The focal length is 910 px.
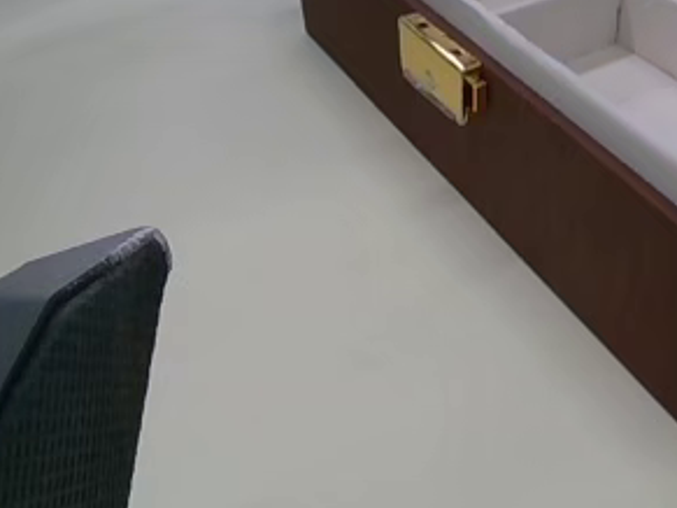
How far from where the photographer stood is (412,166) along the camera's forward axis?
10.57 inches

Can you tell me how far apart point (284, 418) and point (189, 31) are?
19.0cm

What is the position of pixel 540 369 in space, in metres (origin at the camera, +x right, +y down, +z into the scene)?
(0.046, 0.026, 0.207)

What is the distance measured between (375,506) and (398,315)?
0.053 m

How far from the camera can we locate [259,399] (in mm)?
211

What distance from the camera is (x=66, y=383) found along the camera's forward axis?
75 millimetres

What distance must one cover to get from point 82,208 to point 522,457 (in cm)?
15.0

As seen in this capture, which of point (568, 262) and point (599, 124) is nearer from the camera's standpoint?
point (599, 124)

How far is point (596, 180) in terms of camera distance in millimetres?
184

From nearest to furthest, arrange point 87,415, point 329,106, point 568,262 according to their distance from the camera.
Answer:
1. point 87,415
2. point 568,262
3. point 329,106

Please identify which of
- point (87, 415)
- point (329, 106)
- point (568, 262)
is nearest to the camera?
point (87, 415)

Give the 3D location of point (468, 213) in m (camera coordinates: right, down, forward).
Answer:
(0.036, -0.011, 0.249)

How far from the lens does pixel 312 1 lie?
1.028 feet

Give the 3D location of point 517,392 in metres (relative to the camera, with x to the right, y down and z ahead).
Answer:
(0.040, 0.031, 0.203)

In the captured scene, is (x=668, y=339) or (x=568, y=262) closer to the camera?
(x=668, y=339)

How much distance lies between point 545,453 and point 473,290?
51 millimetres

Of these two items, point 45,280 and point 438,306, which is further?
point 438,306

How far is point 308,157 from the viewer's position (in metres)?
0.278

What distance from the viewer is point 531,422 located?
197 mm

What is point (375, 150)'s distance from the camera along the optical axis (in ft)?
0.909

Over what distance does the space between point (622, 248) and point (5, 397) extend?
14.4 centimetres

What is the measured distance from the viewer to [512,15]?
0.883 feet

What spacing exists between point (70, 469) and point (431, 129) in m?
0.194
